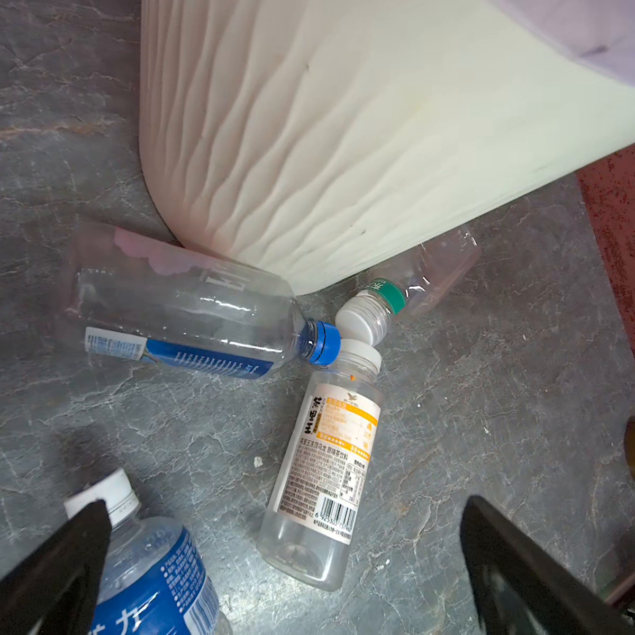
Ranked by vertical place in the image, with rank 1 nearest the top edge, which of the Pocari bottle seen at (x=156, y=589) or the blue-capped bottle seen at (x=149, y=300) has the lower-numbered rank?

The blue-capped bottle

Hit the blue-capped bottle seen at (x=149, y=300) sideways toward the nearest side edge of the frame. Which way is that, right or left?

Left

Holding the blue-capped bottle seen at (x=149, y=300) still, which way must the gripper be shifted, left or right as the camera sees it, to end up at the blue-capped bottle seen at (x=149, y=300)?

Left

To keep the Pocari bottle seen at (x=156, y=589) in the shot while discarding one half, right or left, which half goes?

Right

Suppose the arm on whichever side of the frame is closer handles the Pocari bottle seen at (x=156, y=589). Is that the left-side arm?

Yes

